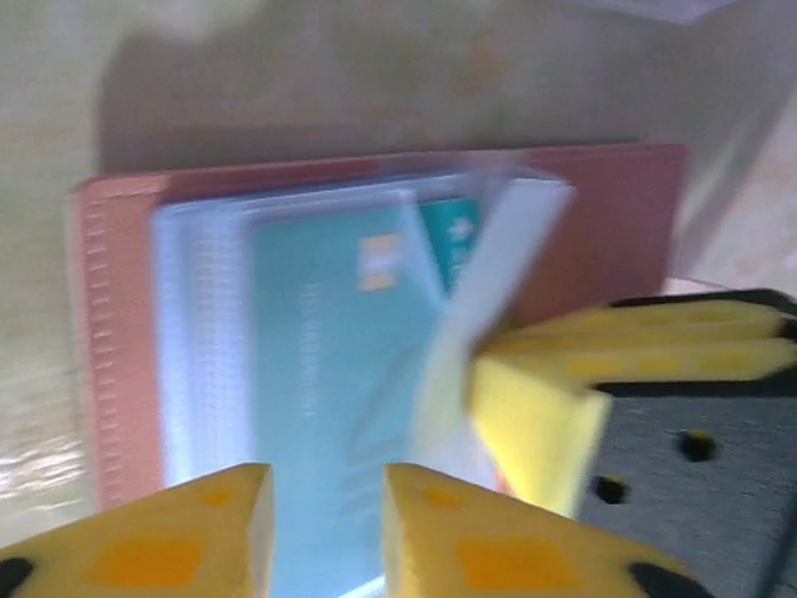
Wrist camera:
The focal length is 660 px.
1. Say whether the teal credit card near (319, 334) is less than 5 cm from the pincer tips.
yes
